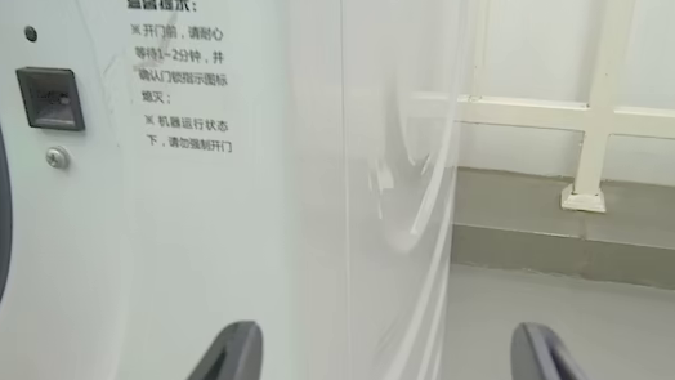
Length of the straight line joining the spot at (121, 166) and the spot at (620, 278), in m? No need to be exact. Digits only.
0.92
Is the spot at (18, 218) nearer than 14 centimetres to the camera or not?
nope
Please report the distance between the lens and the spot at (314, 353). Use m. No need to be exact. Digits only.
0.23
